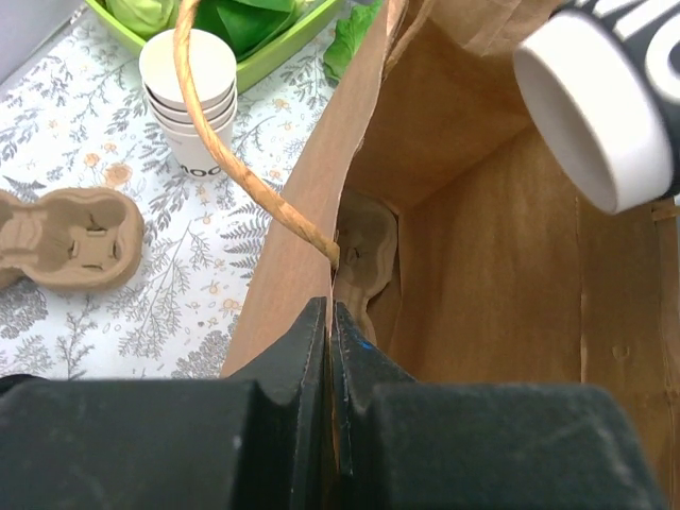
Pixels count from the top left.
What distance separates the point at 641,355 from the camera?
The z-distance from the camera to the point at 641,355 is 17.4 cm.
At what distance from the camera does the point at 419,117 appear?
Seen from the camera, the point at 419,117 lies at a depth of 29.8 cm.
What's the distance to the point at 446,194 from the camera position?
The range from the camera to the point at 446,194 is 34.9 cm.
Tell me the distance from the camera to the point at 287,88.
Relative to the camera, the point at 287,88 sits at a depth of 60.1 cm.
